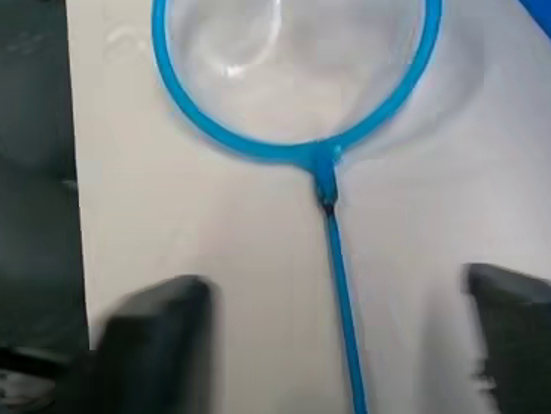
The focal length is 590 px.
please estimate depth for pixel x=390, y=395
12.8 cm.

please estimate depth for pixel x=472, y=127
16.6 cm.

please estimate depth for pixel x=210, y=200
16.8 cm.

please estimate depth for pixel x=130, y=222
16.7 cm.

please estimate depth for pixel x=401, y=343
13.4 cm.

